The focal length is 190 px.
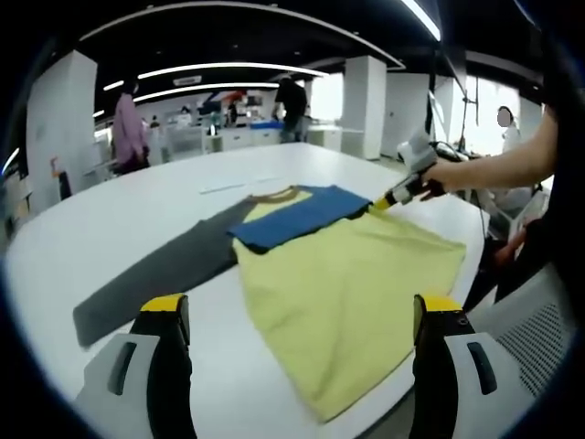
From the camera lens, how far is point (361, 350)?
0.500 feet

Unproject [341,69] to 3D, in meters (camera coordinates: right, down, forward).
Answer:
(1.177, -4.199, 4.383)

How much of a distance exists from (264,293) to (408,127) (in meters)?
5.233

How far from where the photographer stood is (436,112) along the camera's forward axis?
646mm

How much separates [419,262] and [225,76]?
7019 mm

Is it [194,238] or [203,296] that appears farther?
[194,238]

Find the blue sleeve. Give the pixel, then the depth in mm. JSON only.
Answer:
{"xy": [297, 215], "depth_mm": 375}

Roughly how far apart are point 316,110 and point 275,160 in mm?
5416

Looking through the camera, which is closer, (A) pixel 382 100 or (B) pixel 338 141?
(B) pixel 338 141

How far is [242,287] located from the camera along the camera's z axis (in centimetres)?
22.6

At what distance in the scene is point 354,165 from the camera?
771 mm

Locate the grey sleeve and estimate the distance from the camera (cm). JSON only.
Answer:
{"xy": [155, 274], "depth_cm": 21.8}

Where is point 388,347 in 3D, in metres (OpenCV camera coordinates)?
(0.091, 0.138, 0.152)

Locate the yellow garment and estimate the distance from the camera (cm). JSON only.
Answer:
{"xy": [352, 274], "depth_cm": 25.0}

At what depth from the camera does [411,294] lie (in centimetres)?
21.4

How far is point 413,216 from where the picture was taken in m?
0.404

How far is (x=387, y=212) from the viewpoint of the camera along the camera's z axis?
0.409 metres

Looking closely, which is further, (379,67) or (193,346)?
(379,67)

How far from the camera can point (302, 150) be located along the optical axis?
1.014 m

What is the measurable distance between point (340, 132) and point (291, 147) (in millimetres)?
2449
